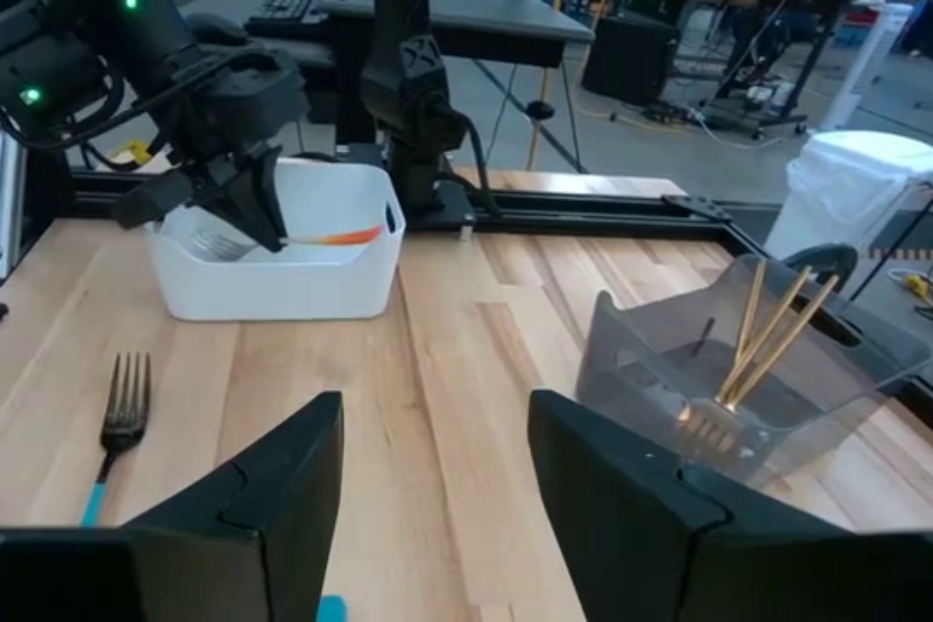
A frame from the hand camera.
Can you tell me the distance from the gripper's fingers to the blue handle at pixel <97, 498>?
27.4 cm
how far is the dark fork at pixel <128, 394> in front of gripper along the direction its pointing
22.9 cm
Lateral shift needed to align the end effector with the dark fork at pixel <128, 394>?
Left 18.4 cm
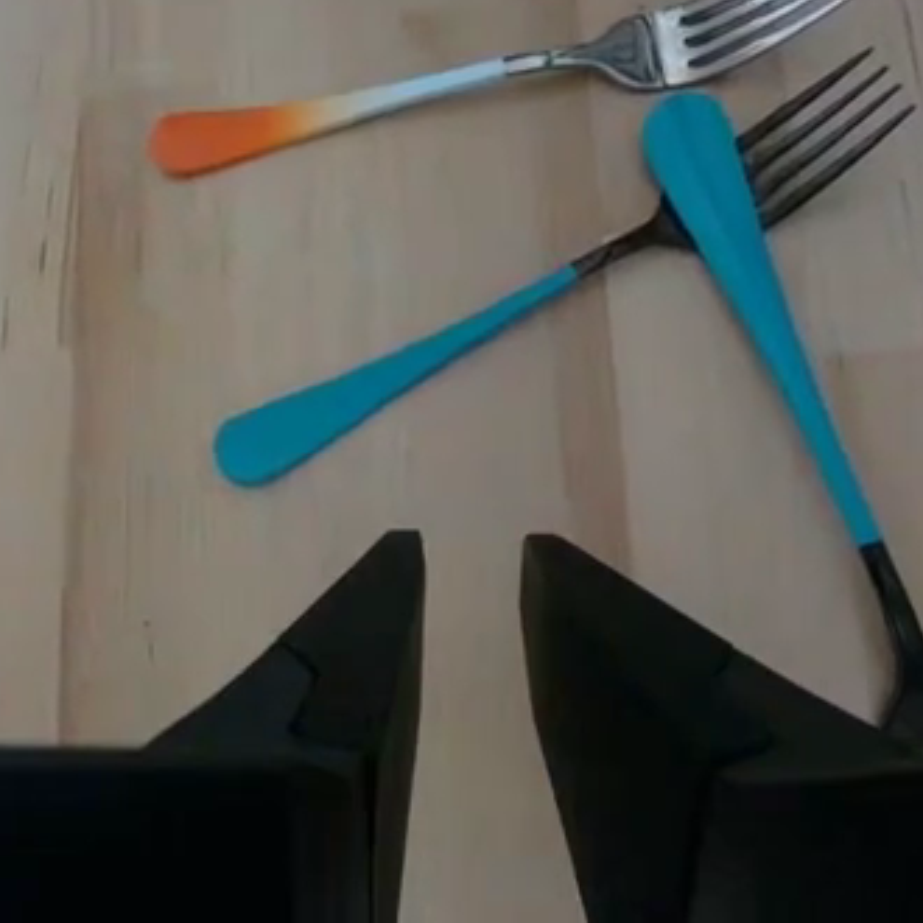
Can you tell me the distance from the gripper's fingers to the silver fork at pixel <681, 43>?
17.1 cm
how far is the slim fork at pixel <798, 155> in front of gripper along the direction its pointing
12.3 cm
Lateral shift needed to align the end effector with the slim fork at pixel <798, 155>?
Right 8.2 cm
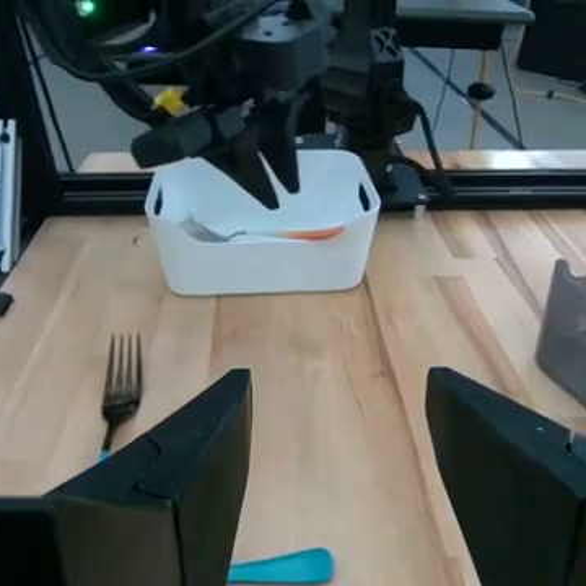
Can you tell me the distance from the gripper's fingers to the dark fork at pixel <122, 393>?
29.4 cm
